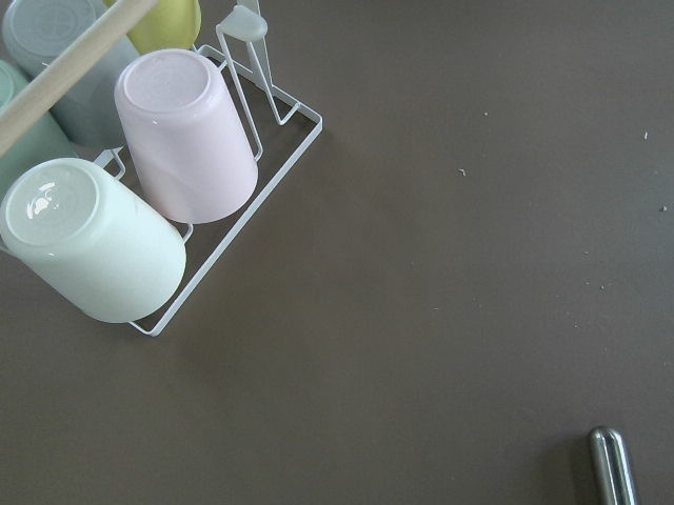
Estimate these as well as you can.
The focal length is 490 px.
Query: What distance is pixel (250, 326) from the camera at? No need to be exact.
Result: 38 cm
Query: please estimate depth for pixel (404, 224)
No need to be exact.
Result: 41 cm
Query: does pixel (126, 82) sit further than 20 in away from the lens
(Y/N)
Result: N
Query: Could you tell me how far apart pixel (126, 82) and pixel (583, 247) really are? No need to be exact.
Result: 36 cm
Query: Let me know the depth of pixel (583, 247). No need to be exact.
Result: 41 cm
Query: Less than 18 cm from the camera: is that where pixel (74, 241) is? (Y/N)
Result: N
